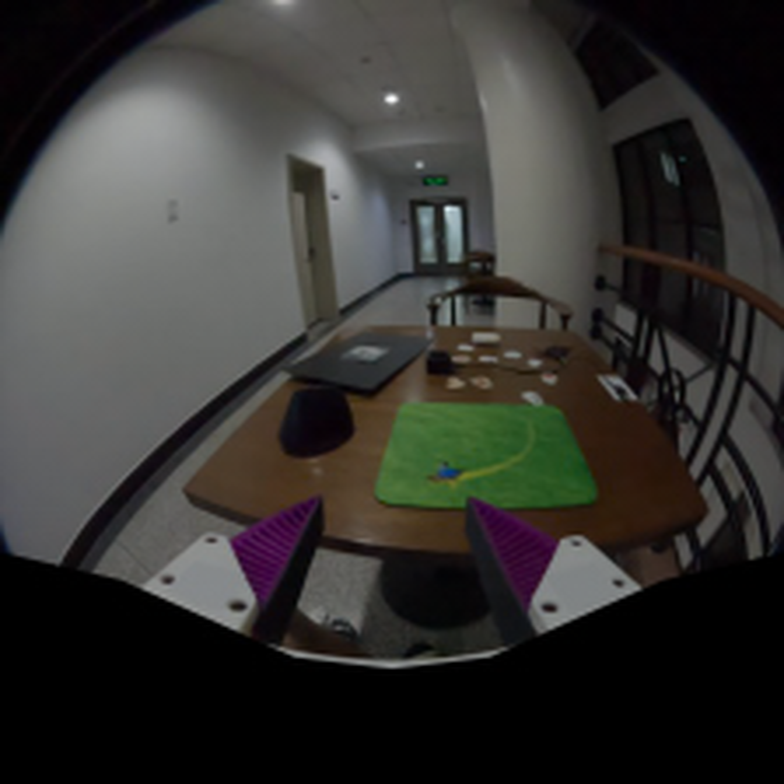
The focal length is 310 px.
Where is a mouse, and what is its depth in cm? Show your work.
Location: (316, 418)
Edges: (281, 421), (351, 421)
Span in pixels = 351 - 281 = 70 px
Actual span ≈ 9.7 cm
Depth = focal length * actual span / span in pixels = 310 * 9.7 / 70 = 43.0 cm
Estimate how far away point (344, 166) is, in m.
3.43
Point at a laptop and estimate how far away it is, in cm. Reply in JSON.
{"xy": [351, 358], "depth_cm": 65.4}
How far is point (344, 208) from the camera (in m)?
3.70
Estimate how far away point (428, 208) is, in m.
5.98
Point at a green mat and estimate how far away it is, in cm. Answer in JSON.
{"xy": [474, 453], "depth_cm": 37.0}
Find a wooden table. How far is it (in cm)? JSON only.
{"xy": [264, 474], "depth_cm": 36.0}
